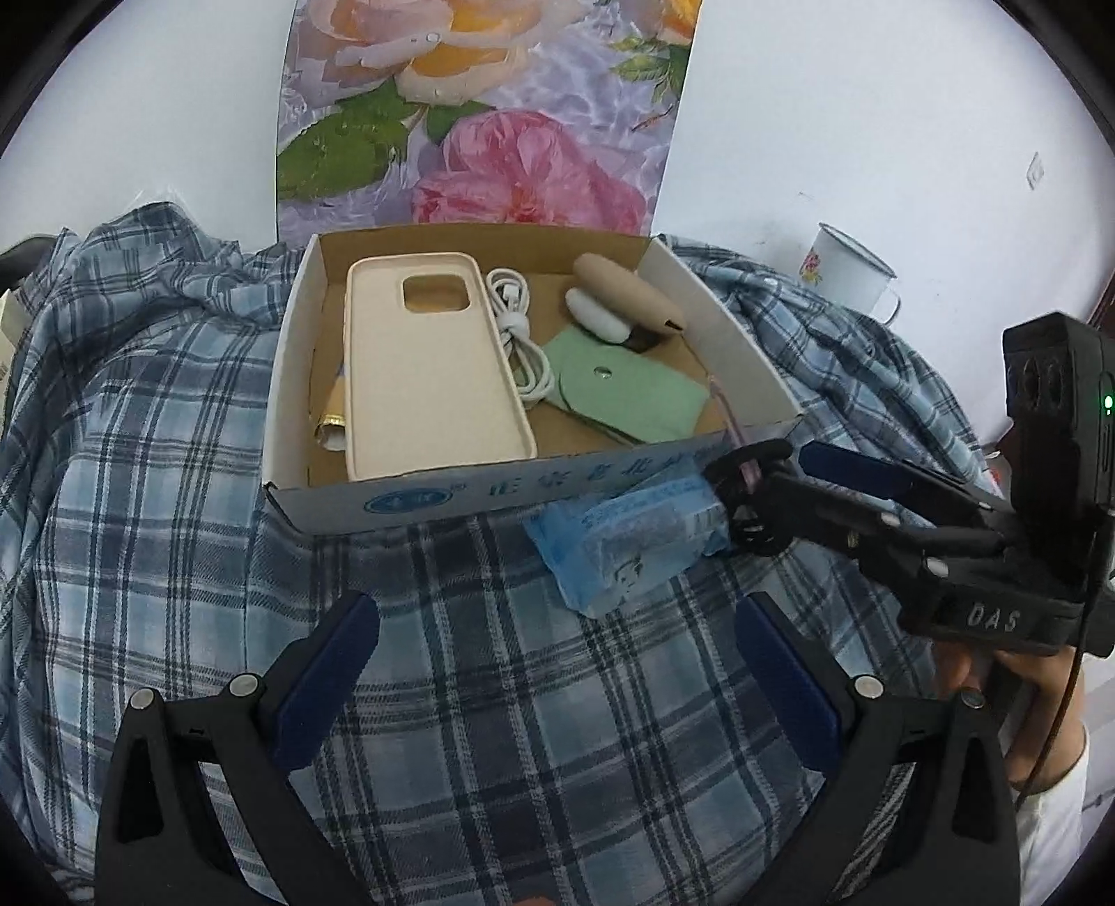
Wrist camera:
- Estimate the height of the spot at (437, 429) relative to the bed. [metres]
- 0.020 m.
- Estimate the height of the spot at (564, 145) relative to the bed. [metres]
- 0.094 m.
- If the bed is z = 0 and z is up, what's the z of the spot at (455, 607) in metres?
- 0.000 m.
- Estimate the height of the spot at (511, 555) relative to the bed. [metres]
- 0.000 m.
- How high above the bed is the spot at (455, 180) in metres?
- 0.060 m.
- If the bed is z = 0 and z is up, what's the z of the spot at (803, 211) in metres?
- 0.087 m.
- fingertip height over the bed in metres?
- 0.025 m.
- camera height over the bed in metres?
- 0.148 m.
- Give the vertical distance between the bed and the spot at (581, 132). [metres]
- 0.107 m.
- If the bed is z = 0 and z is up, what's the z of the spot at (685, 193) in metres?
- 0.058 m.
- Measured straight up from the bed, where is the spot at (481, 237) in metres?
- 0.036 m.
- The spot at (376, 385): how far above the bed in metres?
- 0.023 m.
